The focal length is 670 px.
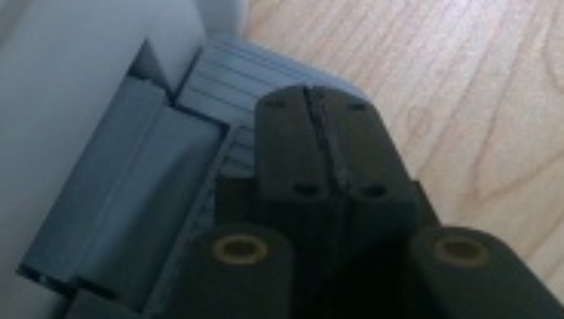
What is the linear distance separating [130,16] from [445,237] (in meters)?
0.052

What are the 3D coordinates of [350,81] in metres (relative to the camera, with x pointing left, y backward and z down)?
(-0.014, -0.133, -0.016)

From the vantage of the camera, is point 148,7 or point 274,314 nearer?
point 274,314

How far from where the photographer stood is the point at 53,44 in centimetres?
7.7

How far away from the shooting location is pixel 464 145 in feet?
0.418

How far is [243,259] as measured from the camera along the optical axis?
70 millimetres

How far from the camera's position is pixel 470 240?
7.5 cm

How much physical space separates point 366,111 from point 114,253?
0.040m

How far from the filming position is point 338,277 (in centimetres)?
8.0

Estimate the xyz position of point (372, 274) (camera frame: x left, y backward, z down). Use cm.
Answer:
(-1.0, -8.0, 1.3)

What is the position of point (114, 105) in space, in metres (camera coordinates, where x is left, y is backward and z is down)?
(0.023, -0.092, -0.008)

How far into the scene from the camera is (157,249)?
0.297 feet

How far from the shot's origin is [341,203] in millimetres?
78

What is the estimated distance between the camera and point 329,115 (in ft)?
0.306

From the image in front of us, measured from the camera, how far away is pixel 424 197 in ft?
0.279

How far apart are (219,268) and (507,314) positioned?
28 mm

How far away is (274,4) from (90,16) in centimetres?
6.5

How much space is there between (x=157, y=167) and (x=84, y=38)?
2.1 centimetres

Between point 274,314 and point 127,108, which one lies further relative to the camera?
point 127,108
